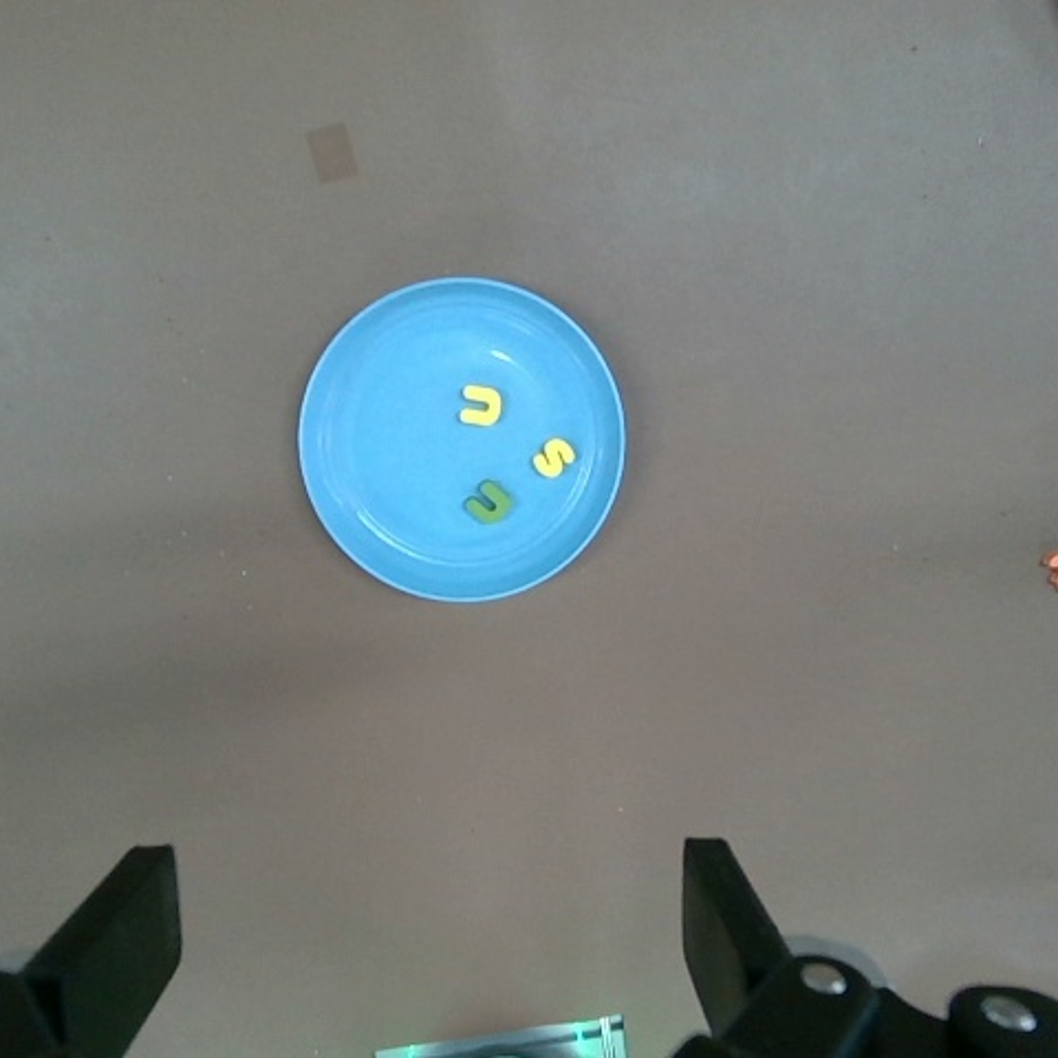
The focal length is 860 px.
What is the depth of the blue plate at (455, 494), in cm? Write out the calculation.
Real size ≈ 19.8 cm
Edge pixels: (461, 278), (461, 600)
Size in pixels = 600 - 278 = 322 px
Depth = focal length · real size / size in pixels = 860 · 19.8 / 322 = 52.9 cm
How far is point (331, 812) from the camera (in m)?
0.60
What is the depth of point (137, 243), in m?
0.51
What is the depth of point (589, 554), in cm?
56.4
